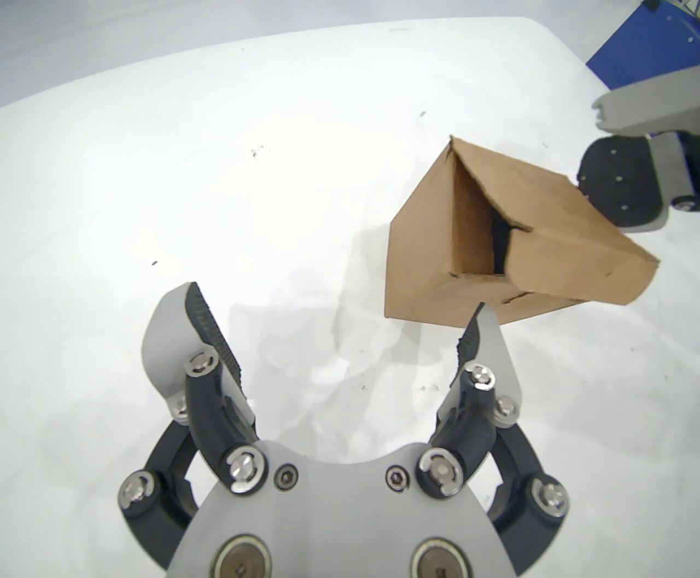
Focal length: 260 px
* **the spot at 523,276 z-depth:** 4.2in.
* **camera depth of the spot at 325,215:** 7.9in.
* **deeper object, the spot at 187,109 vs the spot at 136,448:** The spot at 187,109.
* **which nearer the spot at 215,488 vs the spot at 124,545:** The spot at 215,488.
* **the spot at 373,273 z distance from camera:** 7.6in.
